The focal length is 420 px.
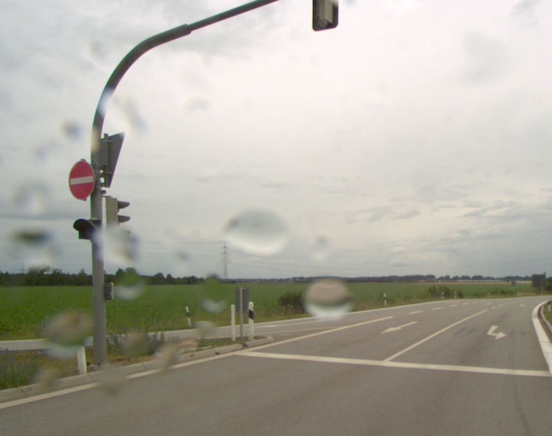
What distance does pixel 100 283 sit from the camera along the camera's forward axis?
930 cm

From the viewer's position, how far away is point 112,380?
8.00 metres

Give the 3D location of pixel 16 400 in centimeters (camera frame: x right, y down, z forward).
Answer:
(-370, 273, 681)

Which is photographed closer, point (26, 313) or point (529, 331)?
point (529, 331)

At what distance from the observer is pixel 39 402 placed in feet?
22.7

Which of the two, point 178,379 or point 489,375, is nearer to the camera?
point 489,375

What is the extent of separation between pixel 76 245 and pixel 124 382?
8.86 ft

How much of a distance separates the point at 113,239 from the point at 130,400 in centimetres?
370

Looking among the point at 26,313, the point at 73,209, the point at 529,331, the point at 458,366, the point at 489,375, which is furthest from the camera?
the point at 26,313

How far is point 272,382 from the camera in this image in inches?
297

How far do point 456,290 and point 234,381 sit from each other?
6019 cm

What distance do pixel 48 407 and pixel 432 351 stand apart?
821 centimetres

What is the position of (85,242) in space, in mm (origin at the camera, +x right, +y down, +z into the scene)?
(-3419, 570, 8978)

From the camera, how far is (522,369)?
7585mm

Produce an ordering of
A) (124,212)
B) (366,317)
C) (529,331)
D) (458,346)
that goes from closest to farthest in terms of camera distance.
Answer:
1. (124,212)
2. (458,346)
3. (529,331)
4. (366,317)

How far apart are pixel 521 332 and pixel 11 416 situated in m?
15.0

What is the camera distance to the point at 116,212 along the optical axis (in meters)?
9.68

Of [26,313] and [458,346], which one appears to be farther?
[26,313]

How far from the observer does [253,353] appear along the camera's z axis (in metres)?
10.8

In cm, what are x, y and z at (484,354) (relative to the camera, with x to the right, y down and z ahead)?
(533, 340, 956)

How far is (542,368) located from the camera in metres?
7.54

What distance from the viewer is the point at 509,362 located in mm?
8397

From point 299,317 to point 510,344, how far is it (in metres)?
13.2
